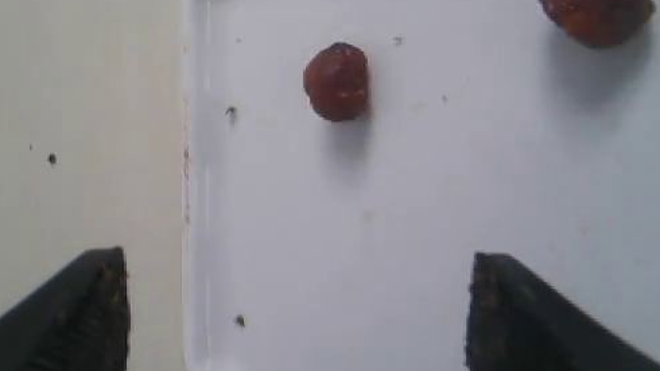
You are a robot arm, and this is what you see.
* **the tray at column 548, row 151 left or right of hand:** Right.
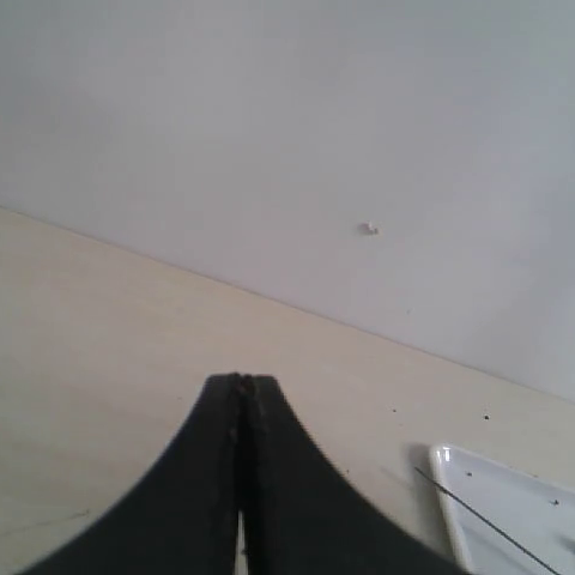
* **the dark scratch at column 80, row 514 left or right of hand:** Left.
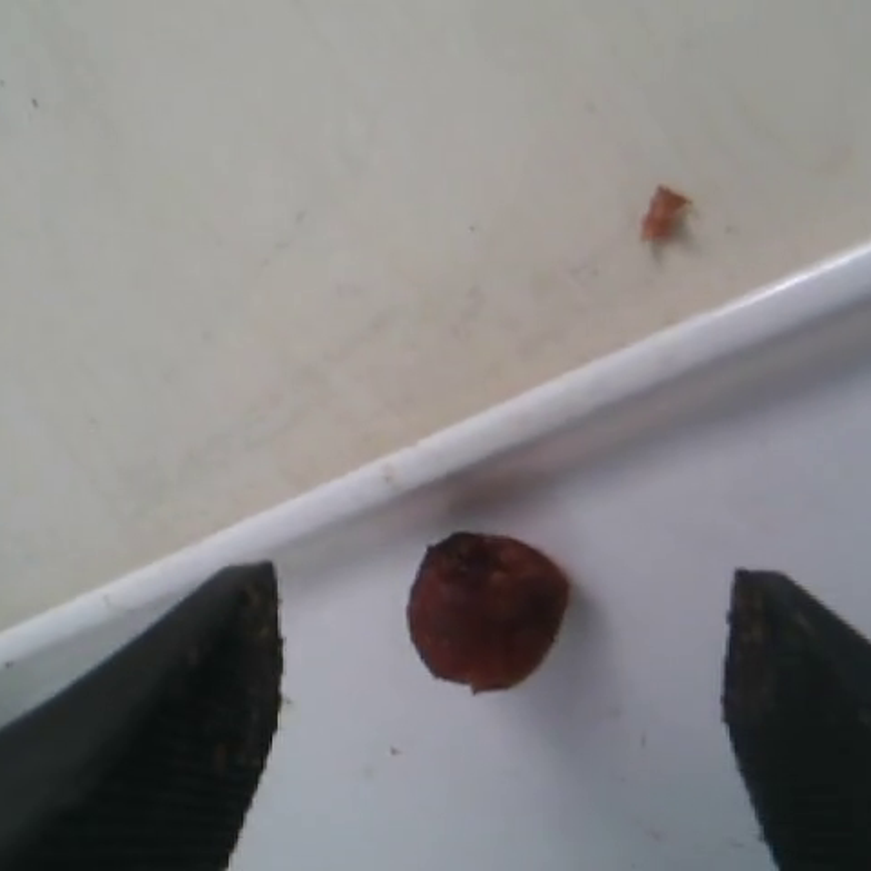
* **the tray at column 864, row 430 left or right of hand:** Right.
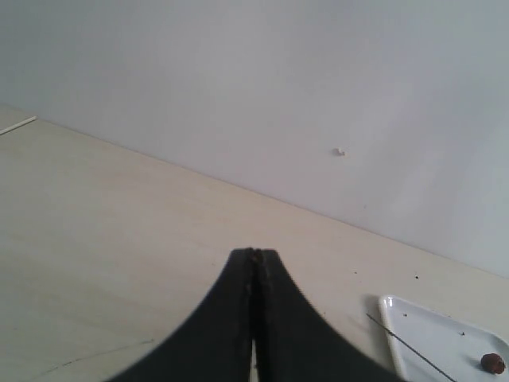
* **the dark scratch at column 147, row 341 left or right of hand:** Left.
